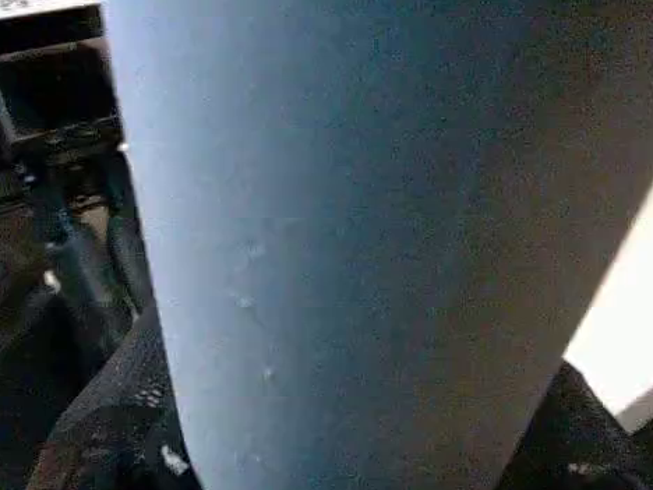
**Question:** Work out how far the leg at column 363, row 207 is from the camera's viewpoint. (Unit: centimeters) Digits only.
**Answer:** 4.5

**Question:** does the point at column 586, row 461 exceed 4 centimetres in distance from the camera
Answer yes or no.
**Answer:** Yes

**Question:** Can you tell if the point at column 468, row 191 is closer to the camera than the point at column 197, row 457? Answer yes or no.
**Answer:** Yes

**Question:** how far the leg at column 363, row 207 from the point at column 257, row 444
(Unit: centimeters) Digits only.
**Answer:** 3.1

